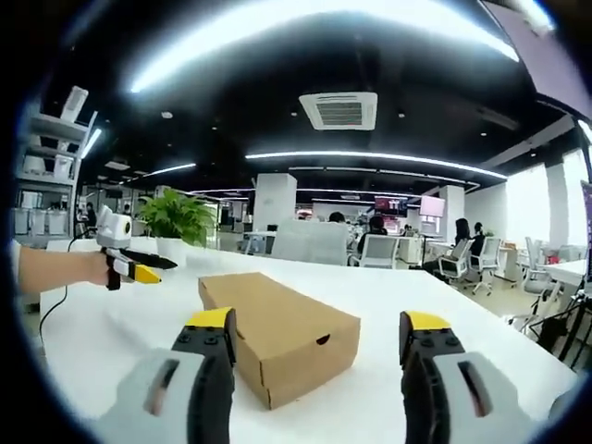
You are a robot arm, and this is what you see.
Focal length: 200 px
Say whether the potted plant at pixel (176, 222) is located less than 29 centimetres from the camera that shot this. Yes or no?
No.
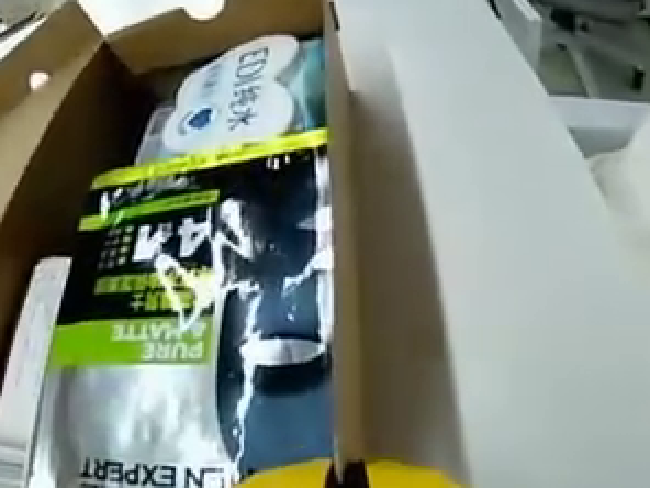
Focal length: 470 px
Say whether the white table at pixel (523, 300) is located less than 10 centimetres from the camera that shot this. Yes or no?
No.
